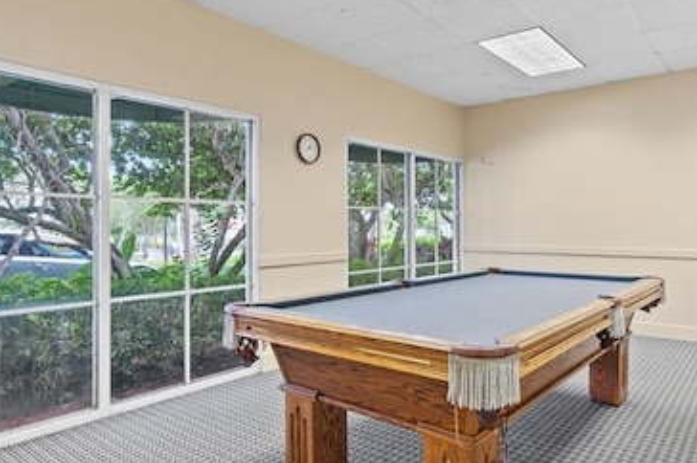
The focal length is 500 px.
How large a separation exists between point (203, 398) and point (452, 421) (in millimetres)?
2414

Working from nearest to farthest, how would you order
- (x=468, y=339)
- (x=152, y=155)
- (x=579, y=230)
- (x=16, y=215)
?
(x=468, y=339) < (x=16, y=215) < (x=152, y=155) < (x=579, y=230)

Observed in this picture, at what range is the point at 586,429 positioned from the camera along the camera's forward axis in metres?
2.81

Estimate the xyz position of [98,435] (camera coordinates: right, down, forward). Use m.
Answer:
(-1.40, 1.18, 3.15)

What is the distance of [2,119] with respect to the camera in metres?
3.12

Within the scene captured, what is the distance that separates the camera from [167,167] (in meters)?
3.82

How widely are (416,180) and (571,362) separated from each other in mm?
3819

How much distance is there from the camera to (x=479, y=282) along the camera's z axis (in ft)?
11.8

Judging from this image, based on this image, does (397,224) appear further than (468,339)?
Yes

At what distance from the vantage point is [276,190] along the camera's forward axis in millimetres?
4281

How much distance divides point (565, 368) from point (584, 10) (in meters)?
2.62

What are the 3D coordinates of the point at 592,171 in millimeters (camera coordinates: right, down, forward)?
(2736, -671, 5288)

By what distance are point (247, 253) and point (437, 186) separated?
9.65ft

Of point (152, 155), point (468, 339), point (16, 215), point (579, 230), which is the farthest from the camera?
point (579, 230)

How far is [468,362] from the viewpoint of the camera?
1513 mm

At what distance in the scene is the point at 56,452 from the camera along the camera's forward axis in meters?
2.94

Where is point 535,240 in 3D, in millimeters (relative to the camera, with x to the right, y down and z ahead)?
(2245, 104, 5752)

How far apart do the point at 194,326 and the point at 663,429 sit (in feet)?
10.6

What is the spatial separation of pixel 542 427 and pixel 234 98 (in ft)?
10.5

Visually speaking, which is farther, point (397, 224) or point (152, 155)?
point (397, 224)

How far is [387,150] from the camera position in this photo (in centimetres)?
549

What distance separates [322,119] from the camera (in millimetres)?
4654

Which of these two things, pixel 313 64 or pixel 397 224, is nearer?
pixel 313 64
